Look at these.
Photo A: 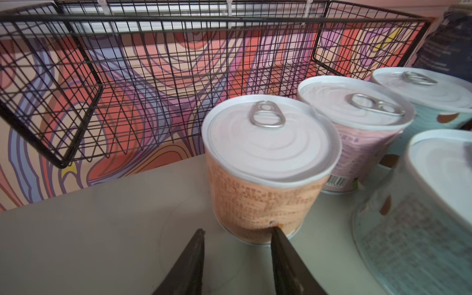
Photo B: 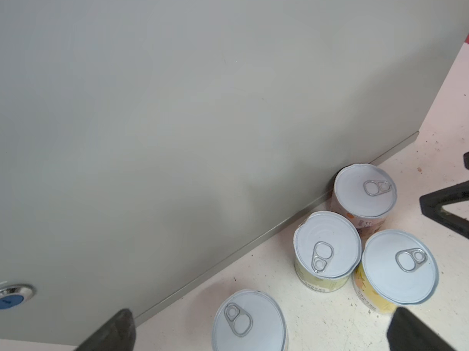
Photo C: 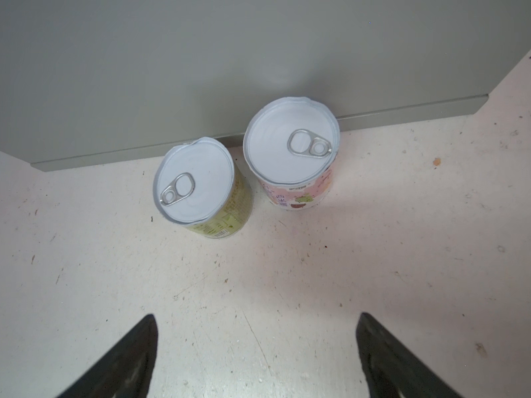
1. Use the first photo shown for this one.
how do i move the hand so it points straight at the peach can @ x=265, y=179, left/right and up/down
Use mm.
13 mm to the right, 44 mm up.
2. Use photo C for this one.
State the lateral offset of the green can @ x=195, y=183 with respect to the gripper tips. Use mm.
46 mm to the left.
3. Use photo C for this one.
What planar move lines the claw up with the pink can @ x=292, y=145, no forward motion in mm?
33 mm to the right, 44 mm up.
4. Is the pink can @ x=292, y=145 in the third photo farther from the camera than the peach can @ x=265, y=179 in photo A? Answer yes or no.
Yes.
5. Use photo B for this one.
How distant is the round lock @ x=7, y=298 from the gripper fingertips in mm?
Around 201 mm.
